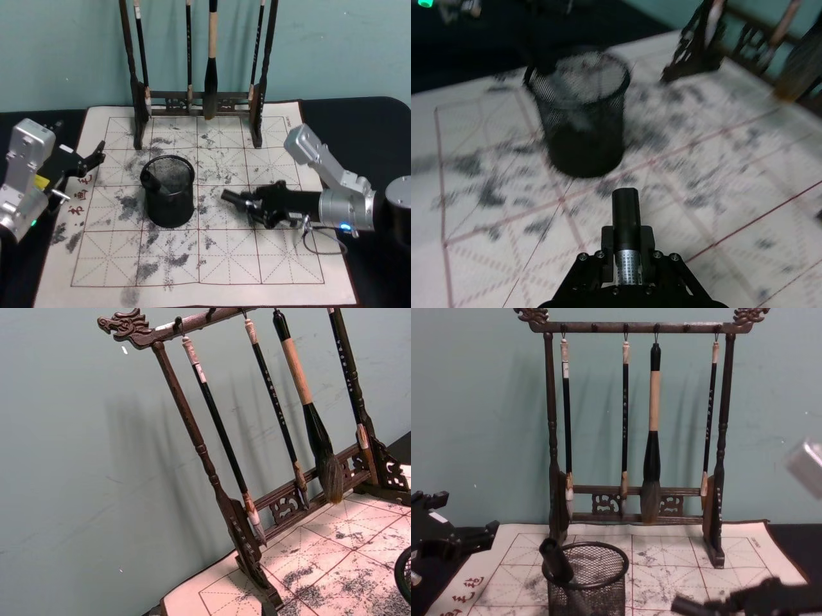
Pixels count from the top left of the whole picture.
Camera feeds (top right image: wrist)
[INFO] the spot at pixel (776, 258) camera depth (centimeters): 18.7
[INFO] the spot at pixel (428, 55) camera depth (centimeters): 38.9
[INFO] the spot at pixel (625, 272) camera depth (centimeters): 14.8
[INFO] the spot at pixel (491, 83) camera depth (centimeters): 33.6
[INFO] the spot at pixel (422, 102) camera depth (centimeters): 31.3
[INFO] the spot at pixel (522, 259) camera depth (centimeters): 19.0
